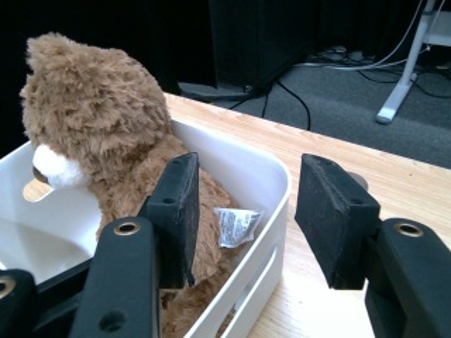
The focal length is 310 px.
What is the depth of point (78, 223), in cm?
38.2
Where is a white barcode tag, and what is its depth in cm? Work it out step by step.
Location: (238, 221)
Endpoints: (238, 210), (238, 244)
Size in pixels = 244 - 210 = 34 px
Real size ~ 3.2 cm
Depth = focal length * real size / size in pixels = 310 * 3.2 / 34 = 29.2 cm
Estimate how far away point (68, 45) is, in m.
0.218
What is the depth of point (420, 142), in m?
1.302
